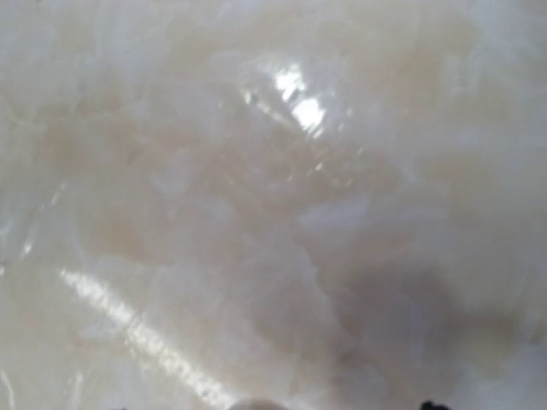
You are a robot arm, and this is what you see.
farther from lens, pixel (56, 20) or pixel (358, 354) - Pixel (56, 20).
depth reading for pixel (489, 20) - 131 millimeters.
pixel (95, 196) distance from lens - 154 millimeters.
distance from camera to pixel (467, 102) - 132 millimeters.
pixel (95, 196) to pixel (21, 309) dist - 58 millimeters.
